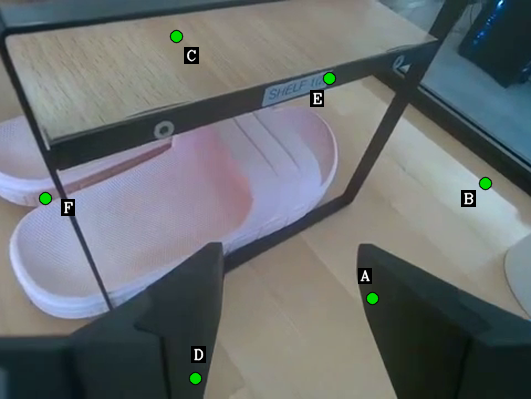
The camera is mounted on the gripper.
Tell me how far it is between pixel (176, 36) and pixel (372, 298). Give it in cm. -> 10.3 centimeters
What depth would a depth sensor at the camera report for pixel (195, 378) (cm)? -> 7.5 centimeters
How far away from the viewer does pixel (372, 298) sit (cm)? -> 9.4 centimeters
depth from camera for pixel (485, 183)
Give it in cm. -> 35.7 centimeters
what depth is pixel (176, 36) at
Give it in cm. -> 12.1 centimeters
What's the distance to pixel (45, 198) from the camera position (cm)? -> 24.1 centimeters
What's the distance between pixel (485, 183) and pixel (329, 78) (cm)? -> 30.1 centimeters
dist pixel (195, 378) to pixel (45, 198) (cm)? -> 21.7 centimeters
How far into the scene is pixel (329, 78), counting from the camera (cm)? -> 12.9 centimeters
